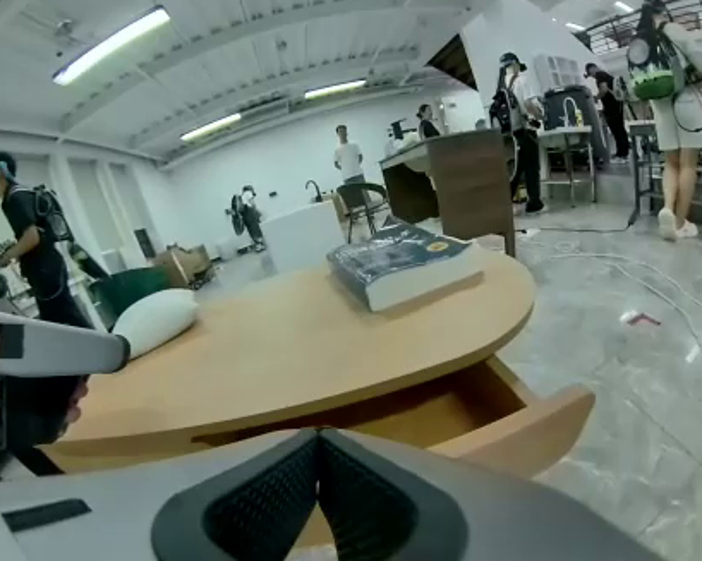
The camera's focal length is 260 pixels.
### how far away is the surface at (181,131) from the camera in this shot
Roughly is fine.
Roughly 12 ft.

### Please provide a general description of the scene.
The view shows a light wooden table with a rounded edge, on which a thick book and a white rounded object rest, and a drawer beneath it stands open. Behind it is a large white room with ceiling lights and a shiny floor, where several people, some wearing backpack-like equipment, stand among various pieces of furniture. A gripper is visible in the foreground.

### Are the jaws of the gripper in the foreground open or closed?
The gripper's jaws appear to be closed, with their tips meeting.

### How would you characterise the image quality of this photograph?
The image is brightly lit but somewhat soft, with pronounced wide-angle distortion.

